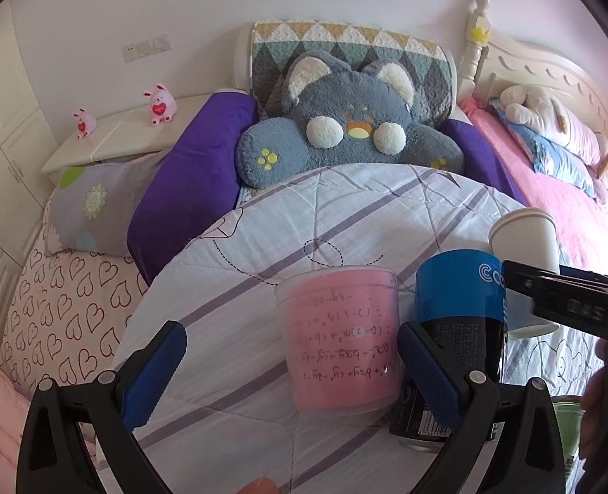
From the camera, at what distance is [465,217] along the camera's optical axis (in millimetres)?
218

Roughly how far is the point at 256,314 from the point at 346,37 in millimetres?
828

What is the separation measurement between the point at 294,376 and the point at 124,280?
728mm

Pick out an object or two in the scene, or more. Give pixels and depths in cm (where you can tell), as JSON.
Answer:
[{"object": "striped quilt", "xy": [303, 209], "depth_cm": 21.2}, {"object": "grey plush cushion", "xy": [345, 131], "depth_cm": 61.3}, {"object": "green cup", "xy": [566, 423]}, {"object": "pink translucent cup", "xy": [340, 341], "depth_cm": 10.5}]

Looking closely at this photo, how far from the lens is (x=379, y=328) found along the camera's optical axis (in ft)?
0.355

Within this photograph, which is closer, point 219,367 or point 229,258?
point 219,367

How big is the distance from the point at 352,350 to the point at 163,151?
2.697 ft

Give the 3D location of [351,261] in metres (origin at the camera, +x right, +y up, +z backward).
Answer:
(0.035, -0.010, -0.186)

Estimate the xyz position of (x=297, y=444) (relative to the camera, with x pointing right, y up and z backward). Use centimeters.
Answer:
(-0.2, -11.5, -11.6)

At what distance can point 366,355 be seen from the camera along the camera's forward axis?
0.102m

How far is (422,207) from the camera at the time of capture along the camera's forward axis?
0.221m

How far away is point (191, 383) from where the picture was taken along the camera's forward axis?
133mm

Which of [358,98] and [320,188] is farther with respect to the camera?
[358,98]

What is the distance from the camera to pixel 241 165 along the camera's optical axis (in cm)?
59.9

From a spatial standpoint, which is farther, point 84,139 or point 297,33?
point 84,139

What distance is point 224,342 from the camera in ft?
0.493

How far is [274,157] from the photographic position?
0.611 m

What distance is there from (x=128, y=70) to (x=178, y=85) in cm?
28.2
